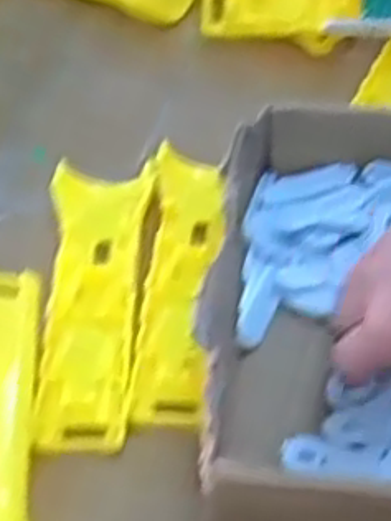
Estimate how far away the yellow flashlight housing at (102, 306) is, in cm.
49.0
